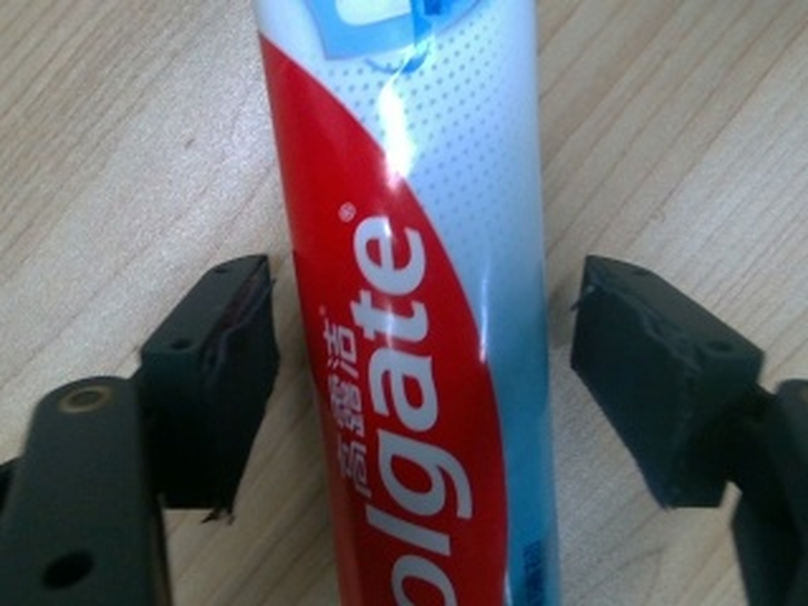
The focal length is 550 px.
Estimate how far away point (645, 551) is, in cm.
12.1
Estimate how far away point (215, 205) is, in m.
0.10
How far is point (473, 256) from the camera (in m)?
0.07
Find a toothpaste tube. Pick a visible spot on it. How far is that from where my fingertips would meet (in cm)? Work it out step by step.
Where the fingertips would meet: at (440, 313), depth ≈ 11.2 cm
Toothpaste tube: at (400, 77), depth ≈ 6.1 cm
Forward = object depth - fingertip depth = 6.1 - 11.2 = -5.1 cm
Right of the fingertips ≈ -0.9 cm
Down from the fingertips ≈ -2.7 cm
Total distance = √(forward² + right² + down²) = √((-5.1)² + (-0.9)² + (-2.7)²) = 5.8 cm
